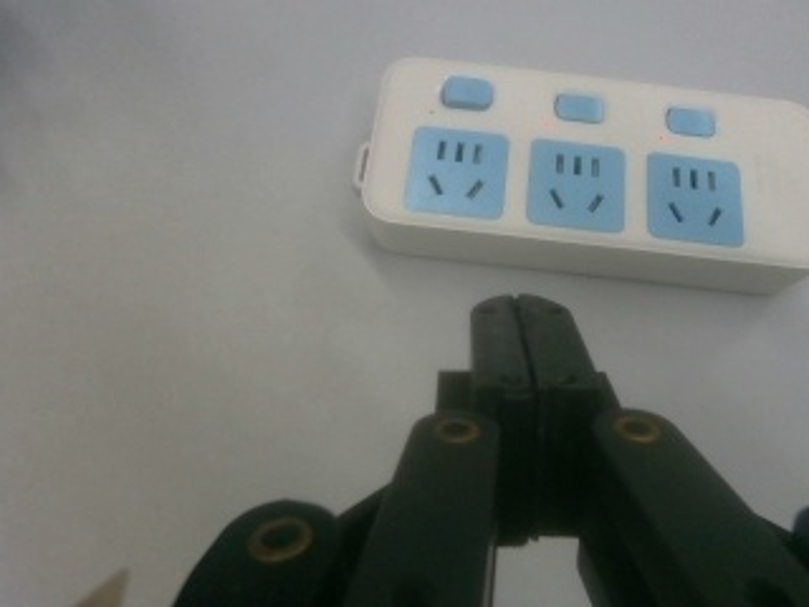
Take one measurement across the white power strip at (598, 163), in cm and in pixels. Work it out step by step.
Real span ~ 7.4 cm
Endpoints: (586, 271), (608, 80)
Span in pixels = sqrt((608 - 586)**2 + (271 - 80)**2) = 192 px
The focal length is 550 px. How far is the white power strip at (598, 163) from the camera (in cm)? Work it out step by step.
Distance from the camera = focal length * real span / span in pixels = 550 * 7.4 / 192 = 21.2 cm
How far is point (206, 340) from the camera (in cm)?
20.0
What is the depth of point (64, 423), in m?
0.188
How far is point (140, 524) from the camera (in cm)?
17.9
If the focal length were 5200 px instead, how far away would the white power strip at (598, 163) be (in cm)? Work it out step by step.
Distance from the camera = focal length * real span / span in pixels = 5200 * 7.4 / 192 = 200.4 cm
